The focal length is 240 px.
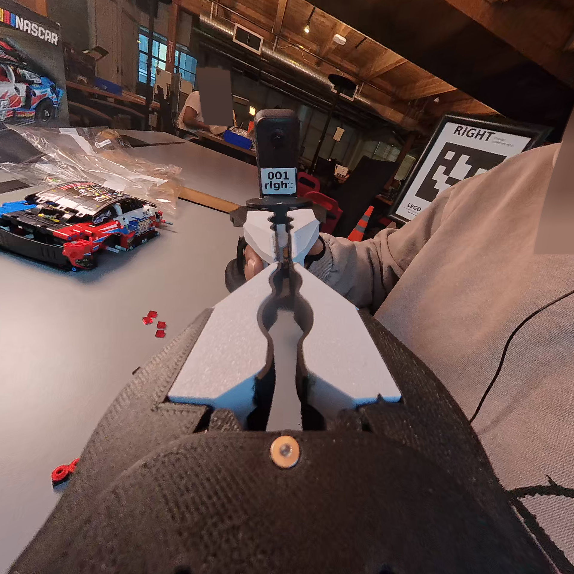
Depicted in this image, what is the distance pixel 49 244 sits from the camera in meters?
0.28

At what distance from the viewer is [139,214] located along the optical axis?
40.2 cm

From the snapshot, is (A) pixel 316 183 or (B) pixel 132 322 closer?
(B) pixel 132 322

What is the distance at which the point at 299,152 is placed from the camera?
9.95 inches

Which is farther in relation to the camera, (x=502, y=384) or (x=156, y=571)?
(x=502, y=384)

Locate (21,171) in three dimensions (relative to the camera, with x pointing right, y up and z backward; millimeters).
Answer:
(-483, 211, -439)

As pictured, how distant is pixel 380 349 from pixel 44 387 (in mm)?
253

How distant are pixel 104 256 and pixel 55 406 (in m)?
0.23

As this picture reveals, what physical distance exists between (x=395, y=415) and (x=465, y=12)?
15.545 feet

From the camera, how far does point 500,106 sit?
3770mm

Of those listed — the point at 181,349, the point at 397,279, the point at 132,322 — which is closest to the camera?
the point at 181,349

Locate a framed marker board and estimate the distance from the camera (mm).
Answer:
[459,164], 650 mm

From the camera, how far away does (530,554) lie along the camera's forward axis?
41 millimetres

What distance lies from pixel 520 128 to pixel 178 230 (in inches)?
31.87

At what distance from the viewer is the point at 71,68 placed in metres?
2.19

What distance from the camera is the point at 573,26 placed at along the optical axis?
2.94 metres

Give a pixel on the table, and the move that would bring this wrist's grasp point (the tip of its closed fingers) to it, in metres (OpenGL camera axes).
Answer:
(62, 357), offset (-0.198, -0.077, -0.060)

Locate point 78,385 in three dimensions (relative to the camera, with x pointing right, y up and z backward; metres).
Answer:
(-0.172, -0.081, -0.198)

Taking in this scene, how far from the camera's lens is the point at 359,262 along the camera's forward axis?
1.460 ft
